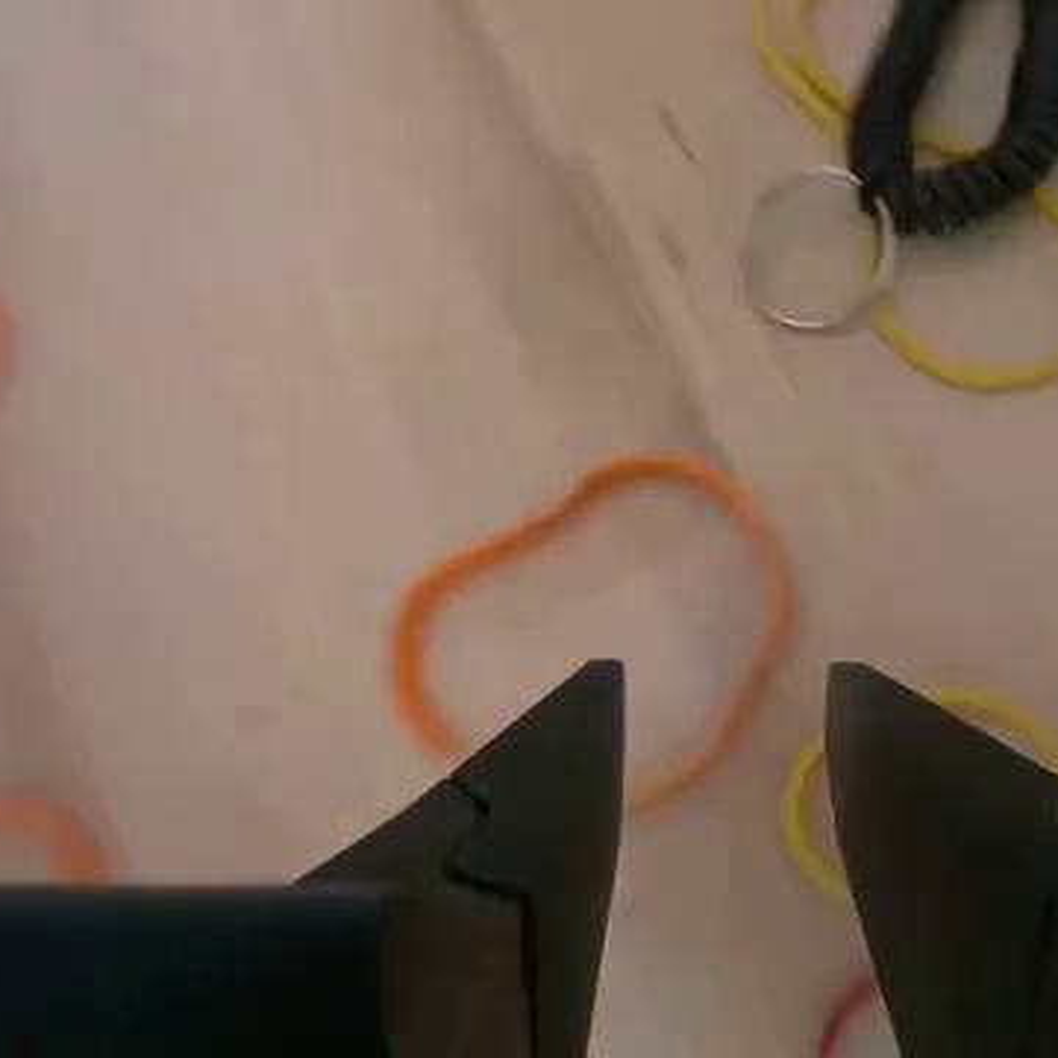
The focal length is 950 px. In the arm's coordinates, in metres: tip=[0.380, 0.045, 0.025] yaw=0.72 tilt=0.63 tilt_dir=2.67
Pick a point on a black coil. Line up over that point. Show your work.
Black coil: pixel (941, 195)
Spot straight below the gripper: (783, 708)
Error right in the image ≈ 0.028 m
Error up in the image ≈ 0.078 m
Image right, in the arm's axes = (cos(yaw), sin(yaw)) = (cos(0.72), sin(0.72)) = (0.752, 0.659)
Image up, in the arm's axes = (-sin(yaw), cos(yaw)) = (-0.659, 0.752)
Move = error right * image right + error up * image up = 0.028 * (0.752, 0.659) + 0.078 * (-0.659, 0.752) = (-0.030, 0.077) m
Goal = tip + move = (0.380, 0.045) + (-0.030, 0.077) = (0.350, 0.122) m
Length of the move = sqrt((-0.030)^2 + 0.077^2) = 0.083 m
Lined up before moving (within 0.02 m)? 0.083 >= 0.02, so no
